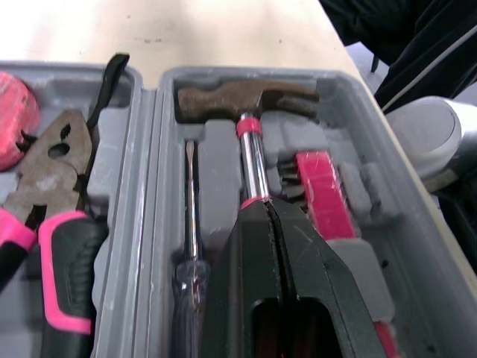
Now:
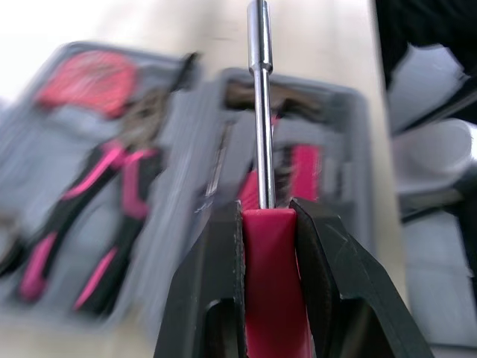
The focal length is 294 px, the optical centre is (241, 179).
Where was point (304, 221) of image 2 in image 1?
on the gripper
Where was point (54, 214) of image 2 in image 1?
out of view
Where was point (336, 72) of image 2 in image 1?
[304, 59]
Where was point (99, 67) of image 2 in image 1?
out of view
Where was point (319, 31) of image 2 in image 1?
[268, 18]
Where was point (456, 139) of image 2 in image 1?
[436, 116]
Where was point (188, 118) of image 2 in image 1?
[129, 145]
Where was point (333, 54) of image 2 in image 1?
[293, 40]
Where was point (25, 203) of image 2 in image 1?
out of view
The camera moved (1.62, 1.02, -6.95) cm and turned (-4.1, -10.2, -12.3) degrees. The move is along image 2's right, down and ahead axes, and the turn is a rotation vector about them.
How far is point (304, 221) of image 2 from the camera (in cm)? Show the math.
Match in image 1: it moves with the camera, so can't triangulate
Estimated depth ≈ 8.0 cm
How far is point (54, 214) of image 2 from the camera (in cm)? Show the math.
Match in image 1: out of view, so can't triangulate
Estimated depth ≈ 16.7 cm
